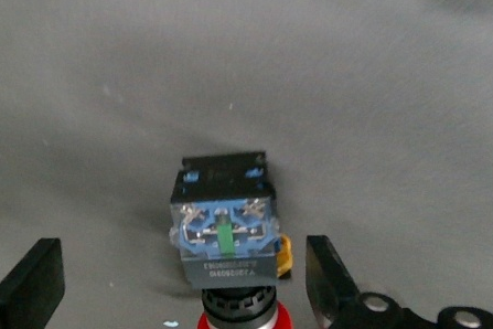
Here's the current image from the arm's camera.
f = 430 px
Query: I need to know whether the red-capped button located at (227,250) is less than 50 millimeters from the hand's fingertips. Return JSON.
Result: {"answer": true}
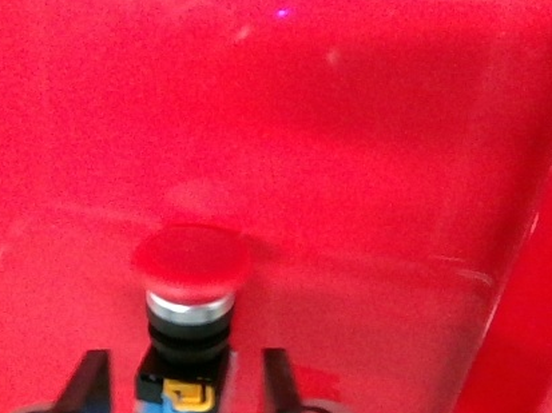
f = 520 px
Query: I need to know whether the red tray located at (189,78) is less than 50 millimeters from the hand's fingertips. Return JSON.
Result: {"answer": false}
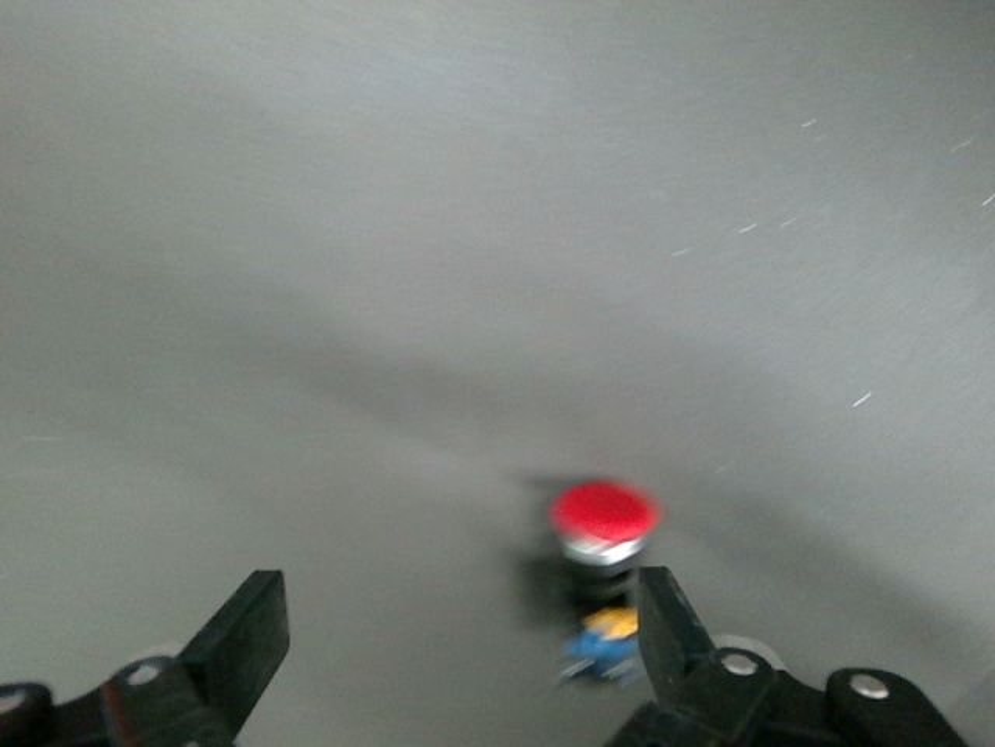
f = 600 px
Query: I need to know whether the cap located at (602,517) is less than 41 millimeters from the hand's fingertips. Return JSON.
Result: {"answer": false}
